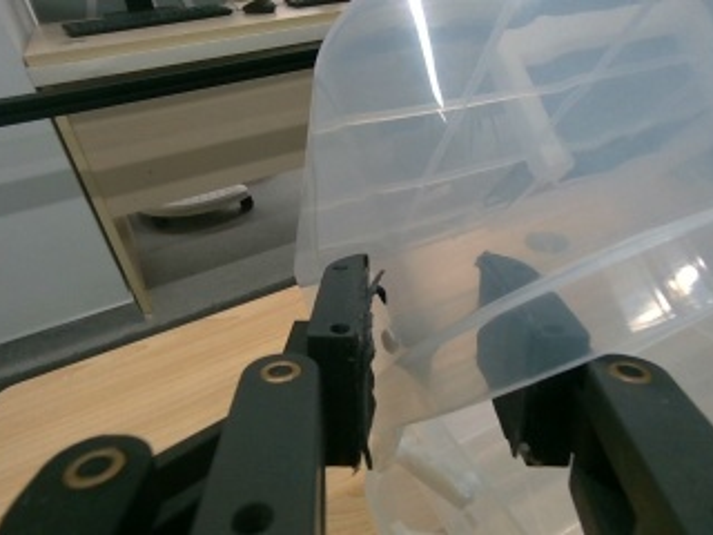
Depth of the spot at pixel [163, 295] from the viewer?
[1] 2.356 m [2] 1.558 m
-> 2
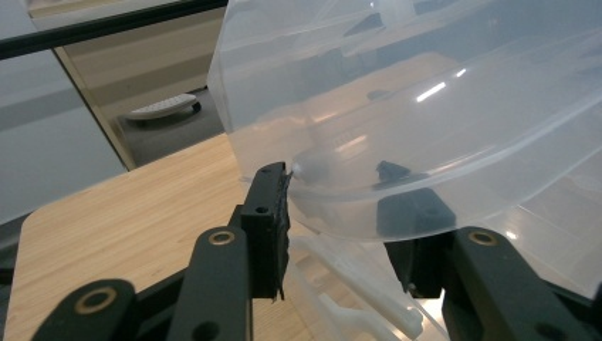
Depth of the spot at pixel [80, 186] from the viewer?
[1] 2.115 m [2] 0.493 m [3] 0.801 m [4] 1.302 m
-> 4
